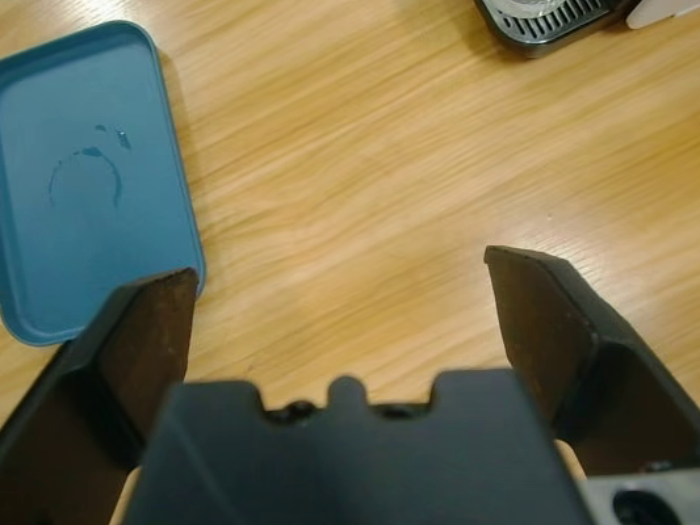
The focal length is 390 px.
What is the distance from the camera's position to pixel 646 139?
11.61 inches

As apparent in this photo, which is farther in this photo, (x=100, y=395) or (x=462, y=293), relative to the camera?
(x=462, y=293)

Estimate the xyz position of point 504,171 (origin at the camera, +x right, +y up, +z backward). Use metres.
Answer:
(0.116, 0.068, -0.300)

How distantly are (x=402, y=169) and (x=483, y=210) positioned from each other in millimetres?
68

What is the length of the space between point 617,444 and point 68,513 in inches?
4.05

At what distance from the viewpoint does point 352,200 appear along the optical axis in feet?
1.001

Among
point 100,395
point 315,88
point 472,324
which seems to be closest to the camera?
point 100,395

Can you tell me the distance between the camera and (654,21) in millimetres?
297

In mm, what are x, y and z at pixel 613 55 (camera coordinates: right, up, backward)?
(196, 153, -303)

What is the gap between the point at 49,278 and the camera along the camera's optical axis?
0.314 metres

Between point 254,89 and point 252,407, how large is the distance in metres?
0.314

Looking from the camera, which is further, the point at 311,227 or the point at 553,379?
the point at 311,227

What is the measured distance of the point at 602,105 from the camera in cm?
30.0

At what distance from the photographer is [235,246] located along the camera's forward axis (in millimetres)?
307

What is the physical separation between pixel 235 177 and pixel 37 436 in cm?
27.2

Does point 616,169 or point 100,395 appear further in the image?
point 616,169

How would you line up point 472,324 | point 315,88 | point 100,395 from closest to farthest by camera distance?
point 100,395 → point 472,324 → point 315,88

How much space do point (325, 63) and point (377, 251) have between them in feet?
0.499

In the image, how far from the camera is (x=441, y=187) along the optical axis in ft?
0.989

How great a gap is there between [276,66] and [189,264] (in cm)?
17.0

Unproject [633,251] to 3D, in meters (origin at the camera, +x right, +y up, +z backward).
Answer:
(0.207, 0.008, -0.287)

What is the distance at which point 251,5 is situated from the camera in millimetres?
325

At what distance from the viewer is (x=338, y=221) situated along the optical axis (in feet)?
0.998
